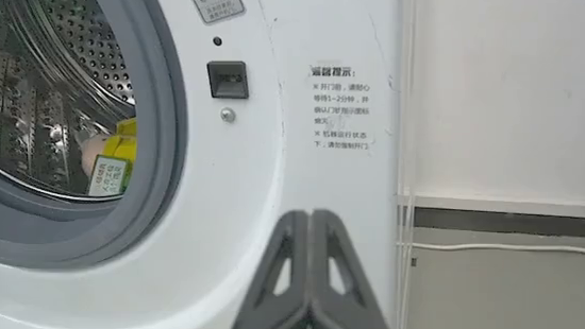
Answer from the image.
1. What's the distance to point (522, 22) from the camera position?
around 72.7 cm
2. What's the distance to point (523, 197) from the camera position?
around 84.8 cm
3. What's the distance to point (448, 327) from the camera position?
around 72.8 cm
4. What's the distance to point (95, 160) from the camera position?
around 55.5 cm
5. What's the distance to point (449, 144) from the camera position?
around 84.0 cm
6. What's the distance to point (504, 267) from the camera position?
around 81.3 cm
